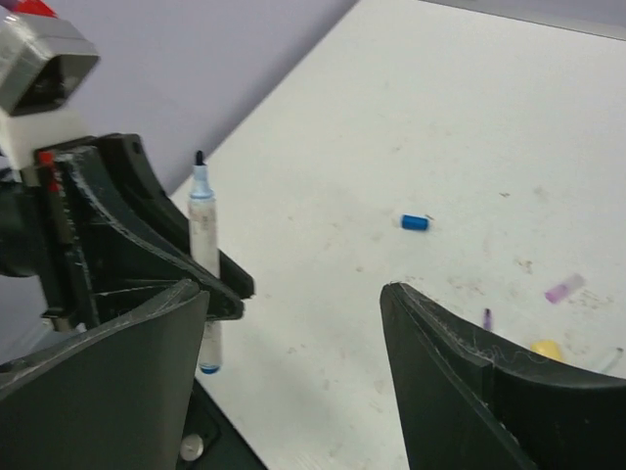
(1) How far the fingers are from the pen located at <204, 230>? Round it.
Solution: approximately 10 cm
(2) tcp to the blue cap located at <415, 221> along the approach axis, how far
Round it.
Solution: approximately 27 cm
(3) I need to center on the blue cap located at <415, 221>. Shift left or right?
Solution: right
